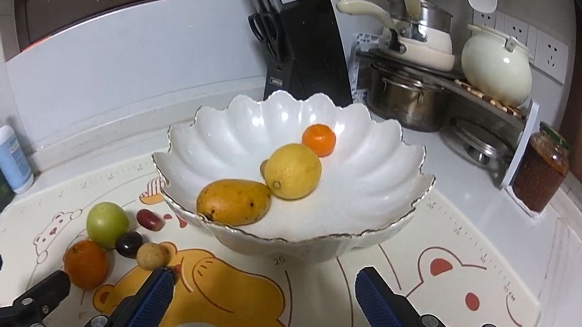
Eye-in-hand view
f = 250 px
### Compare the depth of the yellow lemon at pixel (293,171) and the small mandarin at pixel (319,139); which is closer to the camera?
the yellow lemon

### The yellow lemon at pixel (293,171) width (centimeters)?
5.8 centimeters

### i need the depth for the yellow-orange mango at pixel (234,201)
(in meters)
0.209 meters

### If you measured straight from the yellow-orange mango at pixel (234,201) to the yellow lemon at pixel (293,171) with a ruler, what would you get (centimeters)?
6.3 centimeters

